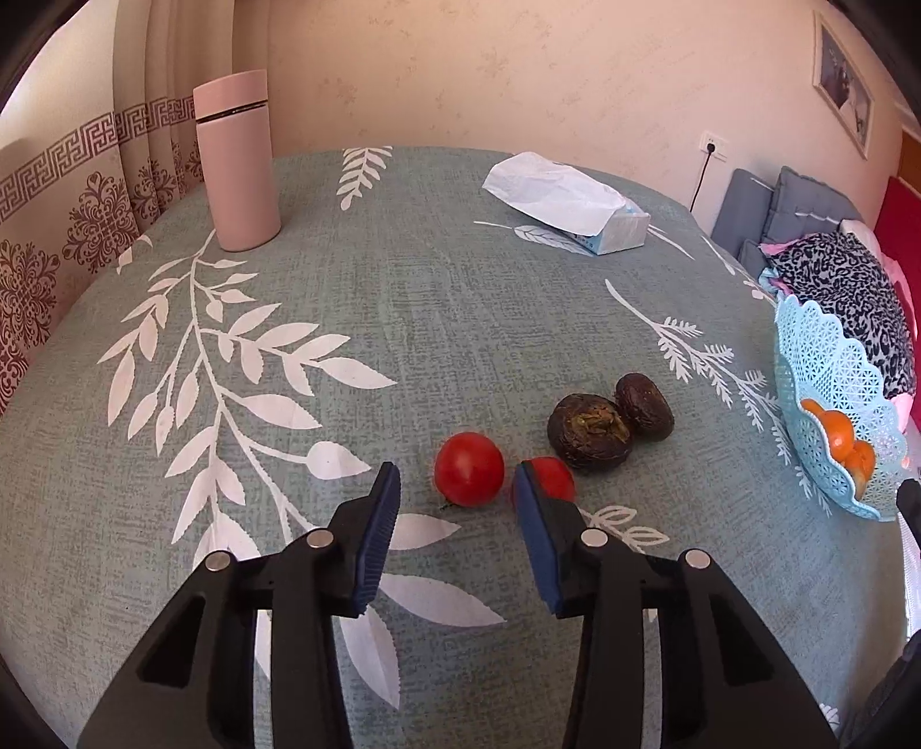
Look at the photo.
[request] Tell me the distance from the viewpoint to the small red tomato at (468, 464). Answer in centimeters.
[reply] 12.6 cm
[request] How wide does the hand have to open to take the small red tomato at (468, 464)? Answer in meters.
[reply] 0.026 m
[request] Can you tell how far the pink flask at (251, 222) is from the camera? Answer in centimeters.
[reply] 24.5 cm
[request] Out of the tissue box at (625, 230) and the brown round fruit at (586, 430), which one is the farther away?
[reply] The tissue box
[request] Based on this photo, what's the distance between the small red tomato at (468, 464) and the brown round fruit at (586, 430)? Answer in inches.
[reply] 2.2 in
